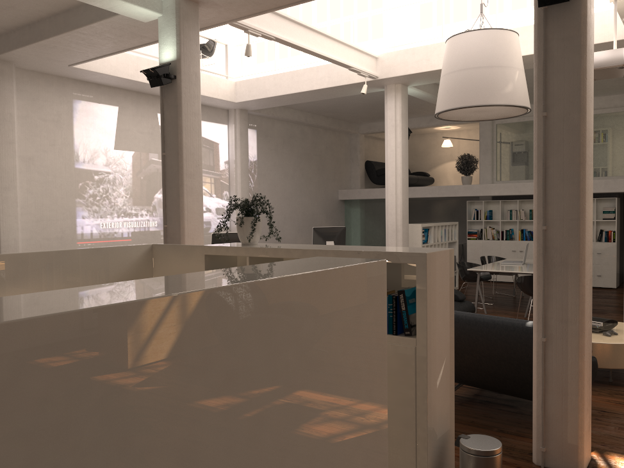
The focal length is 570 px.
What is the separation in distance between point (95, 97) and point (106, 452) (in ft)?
37.5

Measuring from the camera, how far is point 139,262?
5.76m

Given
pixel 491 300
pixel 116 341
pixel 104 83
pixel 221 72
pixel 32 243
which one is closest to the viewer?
pixel 116 341

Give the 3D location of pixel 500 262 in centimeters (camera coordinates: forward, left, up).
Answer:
(1364, -452, -69)

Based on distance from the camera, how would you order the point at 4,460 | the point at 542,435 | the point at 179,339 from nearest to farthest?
the point at 4,460, the point at 179,339, the point at 542,435

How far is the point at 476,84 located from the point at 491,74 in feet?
0.78

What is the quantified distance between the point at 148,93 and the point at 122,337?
39.8 feet

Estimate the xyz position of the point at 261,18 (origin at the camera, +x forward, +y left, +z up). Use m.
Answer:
(8.88, 0.78, 3.36)

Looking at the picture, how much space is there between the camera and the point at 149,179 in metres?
13.2

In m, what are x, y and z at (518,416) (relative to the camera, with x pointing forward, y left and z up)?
(6.09, -2.22, -1.96)

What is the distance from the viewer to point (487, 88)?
7.82 metres

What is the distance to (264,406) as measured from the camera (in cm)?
265

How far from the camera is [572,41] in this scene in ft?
15.2

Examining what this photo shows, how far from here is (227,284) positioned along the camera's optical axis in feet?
8.04

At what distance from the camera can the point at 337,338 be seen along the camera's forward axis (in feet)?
10.4

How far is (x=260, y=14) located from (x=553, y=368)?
19.4 ft

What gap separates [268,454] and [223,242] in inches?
355

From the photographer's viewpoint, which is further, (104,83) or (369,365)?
(104,83)

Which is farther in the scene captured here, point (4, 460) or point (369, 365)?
point (369, 365)

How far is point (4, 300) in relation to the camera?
6.87 feet

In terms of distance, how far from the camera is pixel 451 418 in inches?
180

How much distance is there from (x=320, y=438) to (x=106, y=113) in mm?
10925

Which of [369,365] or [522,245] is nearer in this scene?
[369,365]
